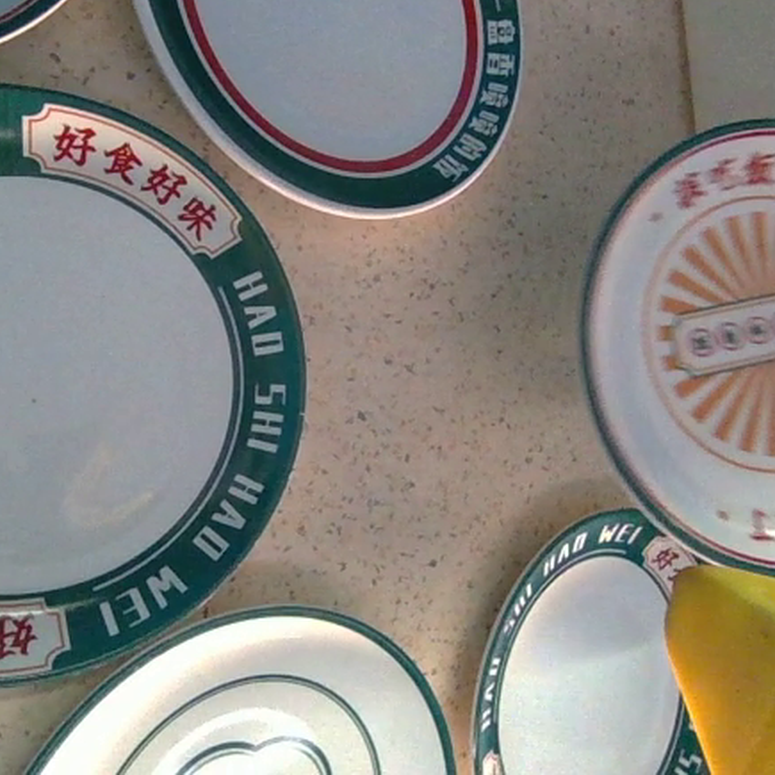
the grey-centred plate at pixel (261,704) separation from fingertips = 19.2 cm
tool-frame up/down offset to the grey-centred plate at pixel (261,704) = down 16.2 cm
